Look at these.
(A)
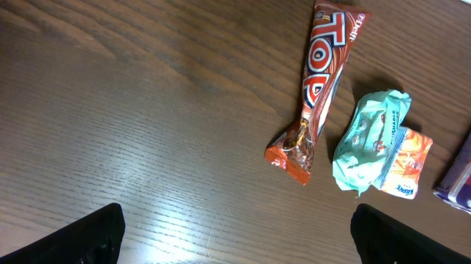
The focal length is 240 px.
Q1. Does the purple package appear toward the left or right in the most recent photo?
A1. right

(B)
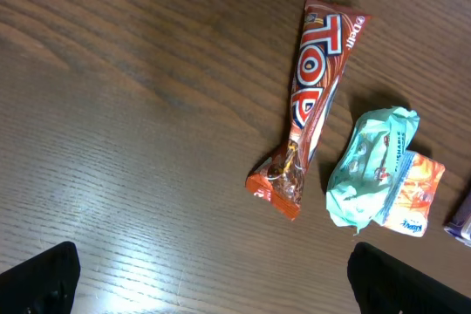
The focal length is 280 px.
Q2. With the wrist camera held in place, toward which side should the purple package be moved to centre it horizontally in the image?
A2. left

